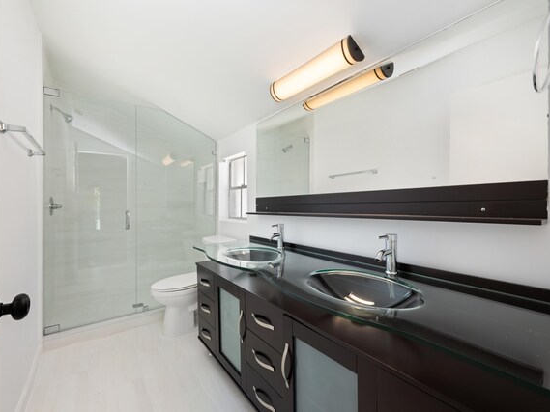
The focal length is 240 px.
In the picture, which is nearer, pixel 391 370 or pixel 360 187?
pixel 391 370

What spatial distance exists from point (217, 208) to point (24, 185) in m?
1.73

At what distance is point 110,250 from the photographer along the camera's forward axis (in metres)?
2.46

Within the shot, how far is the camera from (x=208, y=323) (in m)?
1.84

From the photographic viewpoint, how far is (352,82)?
4.73 ft

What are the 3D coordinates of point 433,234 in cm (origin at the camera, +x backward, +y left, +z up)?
(-117, -73, -14)

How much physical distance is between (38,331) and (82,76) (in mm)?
2315

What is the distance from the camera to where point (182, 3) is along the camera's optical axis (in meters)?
1.37

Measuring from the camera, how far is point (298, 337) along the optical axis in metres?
1.05

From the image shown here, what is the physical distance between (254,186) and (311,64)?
1196 mm

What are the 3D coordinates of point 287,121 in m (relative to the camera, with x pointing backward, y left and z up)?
(-1.93, -0.09, 0.67)

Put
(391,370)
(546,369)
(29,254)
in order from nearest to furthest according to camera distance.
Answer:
(546,369) → (391,370) → (29,254)

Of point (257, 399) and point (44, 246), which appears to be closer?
point (257, 399)

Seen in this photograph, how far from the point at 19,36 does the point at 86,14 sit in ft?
1.39

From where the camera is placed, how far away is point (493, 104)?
0.99 metres

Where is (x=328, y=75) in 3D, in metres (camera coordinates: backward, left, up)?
(-1.36, -0.29, 0.72)

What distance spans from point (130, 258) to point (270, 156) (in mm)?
1849

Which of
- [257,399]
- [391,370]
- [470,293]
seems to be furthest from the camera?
[257,399]

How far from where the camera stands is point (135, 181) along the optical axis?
2570 mm

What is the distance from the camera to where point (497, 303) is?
0.94 metres

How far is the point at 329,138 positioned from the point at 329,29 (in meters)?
0.59

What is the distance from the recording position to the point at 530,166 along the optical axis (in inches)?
35.8

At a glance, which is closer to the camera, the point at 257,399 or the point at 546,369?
the point at 546,369
